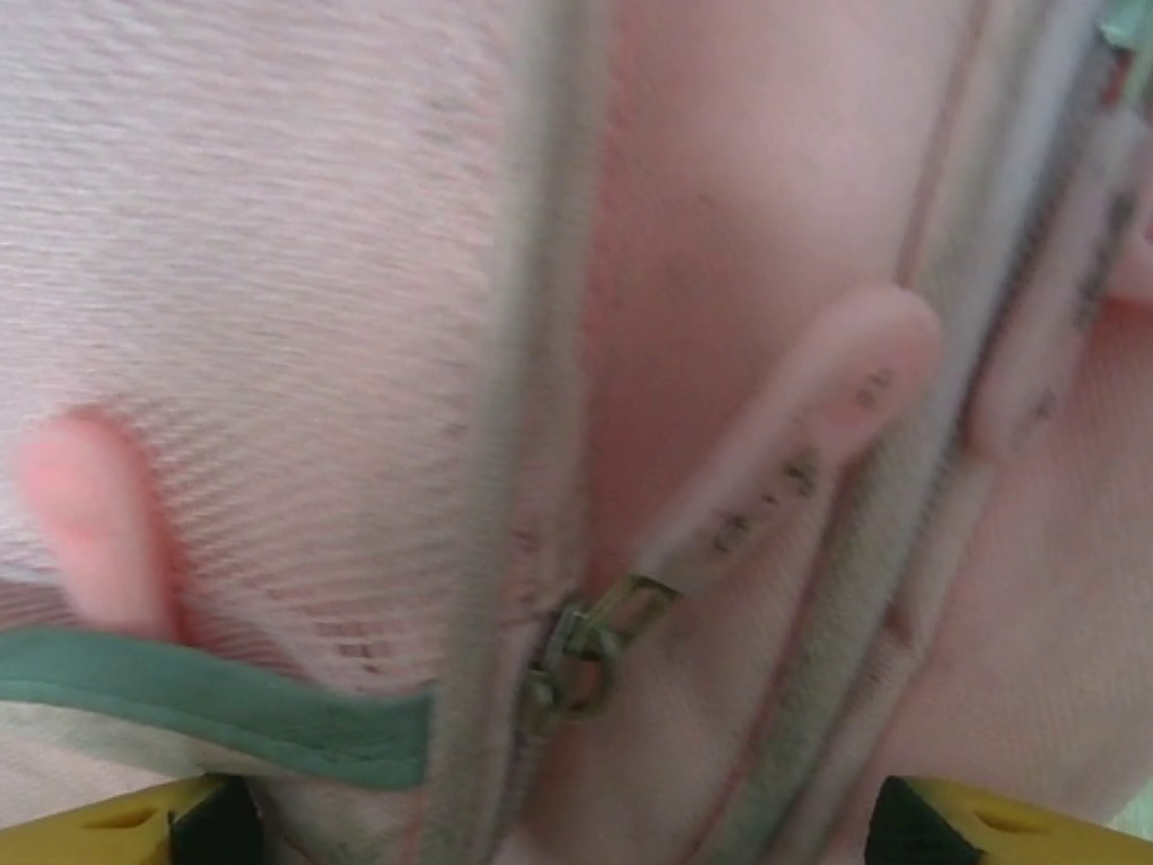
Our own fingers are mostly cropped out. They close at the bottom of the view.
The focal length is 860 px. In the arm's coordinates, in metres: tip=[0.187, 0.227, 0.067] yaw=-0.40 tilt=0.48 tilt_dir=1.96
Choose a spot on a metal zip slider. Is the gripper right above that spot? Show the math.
Metal zip slider: at (586, 645)
Where the gripper would land: (593, 812)
Error right in the picture ≈ 0.002 m
Error up in the picture ≈ 0.023 m
Picture right, in the arm's axes = (cos(yaw), sin(yaw)) = (cos(-0.40), sin(-0.40)) = (0.921, -0.389)
Picture up, in the arm's axes = (-sin(yaw), cos(yaw)) = (0.389, 0.921)
Move = error right × picture right + error up × picture up = 0.002 × (0.921, -0.389) + 0.023 × (0.389, 0.921) = (0.011, 0.020) m
Target = tip + move = (0.187, 0.227) + (0.011, 0.020) = (0.198, 0.247) m
Length of the move = √(0.011² + 0.020²) = 0.023 m
Lined up (within 0.02 m)? 0.023 ≥ 0.02, so no
